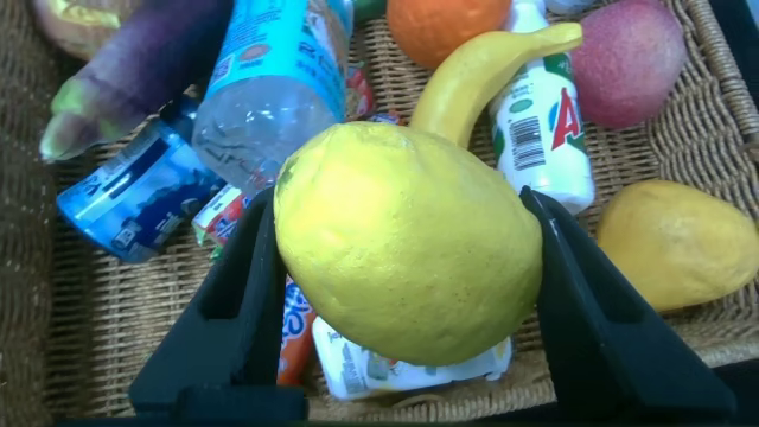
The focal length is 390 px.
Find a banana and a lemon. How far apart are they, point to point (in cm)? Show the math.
Banana: pixel (476, 71), depth ≈ 21.0 cm
Lemon: pixel (409, 242), depth ≈ 8.4 cm
Gap across the image ≈ 9.7 cm
Depth gap = 21.0 - 8.4 = 12.6 cm
Distance = √(gap across the image² + depth gap²) = √(9.7² + 12.6²) = 15.9 cm
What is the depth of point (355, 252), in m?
0.084
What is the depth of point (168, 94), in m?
0.184
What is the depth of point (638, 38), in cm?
21.7
